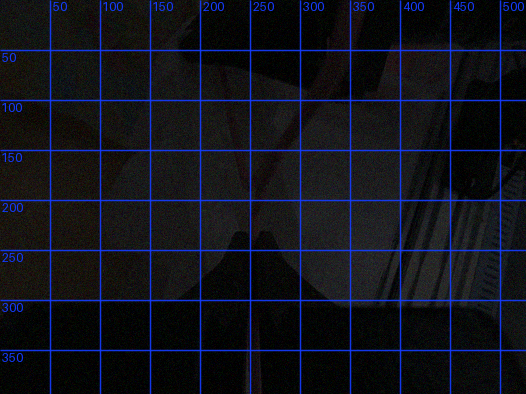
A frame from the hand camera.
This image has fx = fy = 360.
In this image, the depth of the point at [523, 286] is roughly 493 millimetres.
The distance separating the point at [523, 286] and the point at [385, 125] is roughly 291 millimetres.
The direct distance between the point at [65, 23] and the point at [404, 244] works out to 462 millimetres.
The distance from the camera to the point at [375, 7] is 121 millimetres.
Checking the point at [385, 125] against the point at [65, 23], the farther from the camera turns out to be the point at [385, 125].
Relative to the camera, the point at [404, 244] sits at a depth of 500 millimetres.
